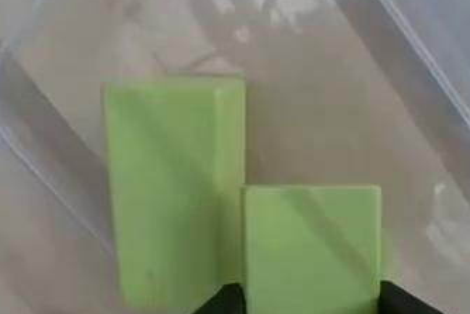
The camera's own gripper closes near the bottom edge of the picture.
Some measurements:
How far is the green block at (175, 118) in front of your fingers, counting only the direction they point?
about 1.5 centimetres
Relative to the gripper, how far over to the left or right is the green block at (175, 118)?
left: 3.2 centimetres
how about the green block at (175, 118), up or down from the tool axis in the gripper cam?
up
